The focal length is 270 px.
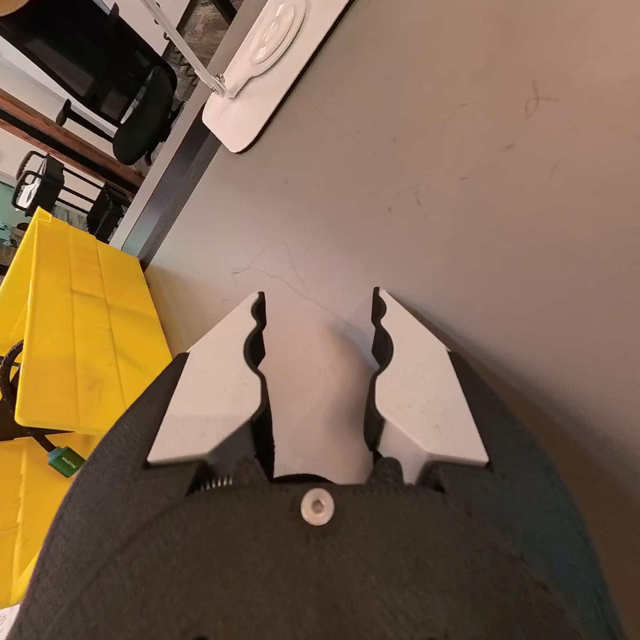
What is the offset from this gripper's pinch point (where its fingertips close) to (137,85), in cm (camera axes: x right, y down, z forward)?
(-109.6, -139.2, 145.8)

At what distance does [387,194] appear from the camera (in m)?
0.166

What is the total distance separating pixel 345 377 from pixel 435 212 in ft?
0.340

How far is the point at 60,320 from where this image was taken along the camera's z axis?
195 millimetres

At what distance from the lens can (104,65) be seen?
4.927 feet

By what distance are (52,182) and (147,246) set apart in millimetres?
1575

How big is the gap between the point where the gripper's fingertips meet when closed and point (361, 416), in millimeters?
71

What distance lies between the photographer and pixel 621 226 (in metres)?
0.103

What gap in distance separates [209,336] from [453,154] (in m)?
0.158

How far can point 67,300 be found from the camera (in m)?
0.215

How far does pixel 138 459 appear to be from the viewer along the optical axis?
60 millimetres

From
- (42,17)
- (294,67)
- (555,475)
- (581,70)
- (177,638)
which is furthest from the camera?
(42,17)

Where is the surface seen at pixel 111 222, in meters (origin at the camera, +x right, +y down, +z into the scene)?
(-1.222, -0.574, 1.576)

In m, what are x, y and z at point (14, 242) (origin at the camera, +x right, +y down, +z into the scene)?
(-3.347, -0.849, 2.941)

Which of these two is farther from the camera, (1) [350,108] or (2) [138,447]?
(1) [350,108]

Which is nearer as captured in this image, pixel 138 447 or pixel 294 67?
pixel 138 447

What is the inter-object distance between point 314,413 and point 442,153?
6.55 inches

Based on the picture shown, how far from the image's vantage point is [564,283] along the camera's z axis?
4.26 inches

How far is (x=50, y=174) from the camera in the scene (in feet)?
4.427

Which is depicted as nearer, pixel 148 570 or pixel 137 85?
pixel 148 570

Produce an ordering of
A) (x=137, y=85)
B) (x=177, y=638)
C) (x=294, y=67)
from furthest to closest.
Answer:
(x=137, y=85)
(x=294, y=67)
(x=177, y=638)

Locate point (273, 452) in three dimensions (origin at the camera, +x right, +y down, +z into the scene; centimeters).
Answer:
(-2.9, 8.3, 16.8)

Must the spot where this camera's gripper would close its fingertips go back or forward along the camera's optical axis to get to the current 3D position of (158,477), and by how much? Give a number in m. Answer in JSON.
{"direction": "back", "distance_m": 0.094}

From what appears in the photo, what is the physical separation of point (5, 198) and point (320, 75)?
198.76 inches

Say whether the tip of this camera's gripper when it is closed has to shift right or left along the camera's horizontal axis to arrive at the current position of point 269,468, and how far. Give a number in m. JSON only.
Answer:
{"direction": "left", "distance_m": 0.031}

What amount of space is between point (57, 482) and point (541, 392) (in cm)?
42.3

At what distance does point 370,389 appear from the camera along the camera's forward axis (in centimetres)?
7.8
